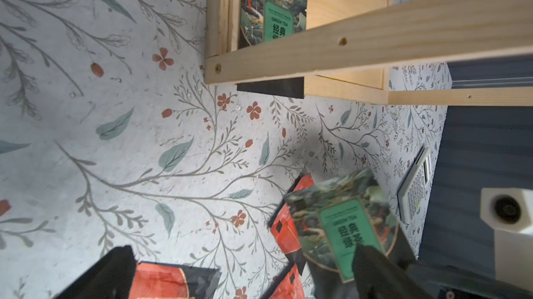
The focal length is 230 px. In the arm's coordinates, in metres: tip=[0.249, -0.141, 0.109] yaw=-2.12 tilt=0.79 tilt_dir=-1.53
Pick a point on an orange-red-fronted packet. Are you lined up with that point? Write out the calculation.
Orange-red-fronted packet: pixel (283, 230)
Where the gripper would land if lowered vertically: (156, 194)
Offset right in the image ~ 0.132 m
Offset up in the image ~ -0.065 m
Image right, in the arm's axes = (cos(yaw), sin(yaw)) = (cos(-2.12), sin(-2.12)) = (-0.522, -0.853)
Image up, in the arm's axes = (-sin(yaw), cos(yaw)) = (0.853, -0.522)
Move = offset right * image right + offset up * image up = 0.132 * (-0.522, -0.853) + (-0.065) * (0.853, -0.522) = (-0.124, -0.079) m
Target = tip + move = (0.249, -0.141) + (-0.124, -0.079) = (0.125, -0.220) m
Distance to move = sqrt((-0.124)**2 + (-0.079)**2) = 0.147 m
Lined up (within 0.02 m)? 0.147 >= 0.02, so no
